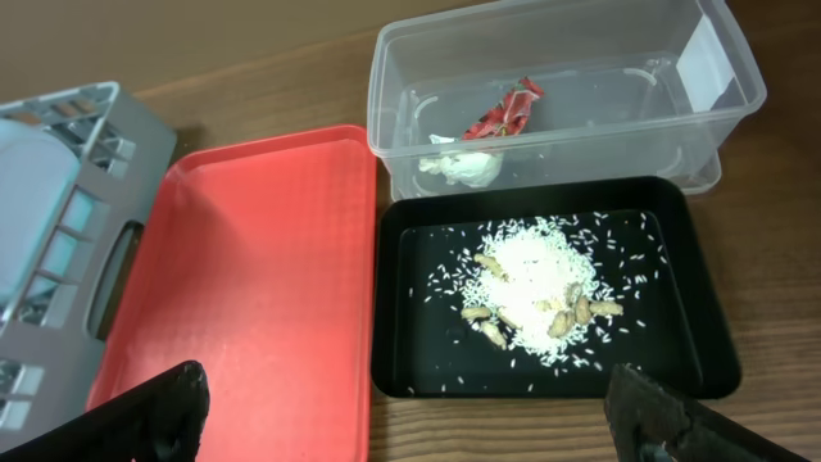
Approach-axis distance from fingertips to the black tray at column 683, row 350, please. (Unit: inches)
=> About 7.5 in, forward only.
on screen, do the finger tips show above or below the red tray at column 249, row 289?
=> In the photo, the finger tips are below the red tray at column 249, row 289.
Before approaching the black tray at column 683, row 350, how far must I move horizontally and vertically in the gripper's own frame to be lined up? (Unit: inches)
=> Shift 8.6 in right and 6.0 in down.
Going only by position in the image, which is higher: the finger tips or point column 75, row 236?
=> Point column 75, row 236 is higher in the image.
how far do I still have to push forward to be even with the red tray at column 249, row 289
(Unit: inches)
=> 12.2 in from the fingertips.
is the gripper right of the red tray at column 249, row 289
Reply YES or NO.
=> YES
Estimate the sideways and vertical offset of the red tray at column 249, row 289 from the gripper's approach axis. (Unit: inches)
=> You'd move 6.8 in left and 6.8 in down.
